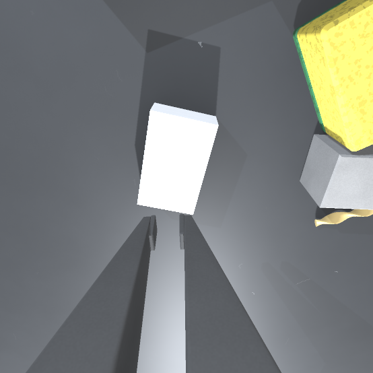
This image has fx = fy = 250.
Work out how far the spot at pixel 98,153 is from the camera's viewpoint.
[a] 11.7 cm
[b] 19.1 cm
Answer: b
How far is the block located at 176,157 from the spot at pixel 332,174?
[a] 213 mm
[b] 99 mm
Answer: b
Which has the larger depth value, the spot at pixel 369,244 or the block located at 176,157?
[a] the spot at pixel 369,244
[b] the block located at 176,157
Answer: a
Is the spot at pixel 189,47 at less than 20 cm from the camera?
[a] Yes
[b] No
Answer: a
